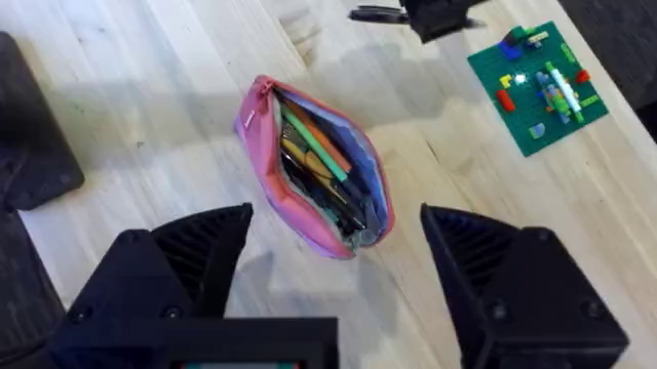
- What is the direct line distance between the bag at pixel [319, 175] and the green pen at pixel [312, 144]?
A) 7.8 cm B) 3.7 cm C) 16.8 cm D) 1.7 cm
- B
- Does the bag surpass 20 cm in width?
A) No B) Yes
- A
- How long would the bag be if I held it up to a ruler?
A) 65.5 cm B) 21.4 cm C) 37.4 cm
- B
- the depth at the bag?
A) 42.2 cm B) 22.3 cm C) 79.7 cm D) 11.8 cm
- A
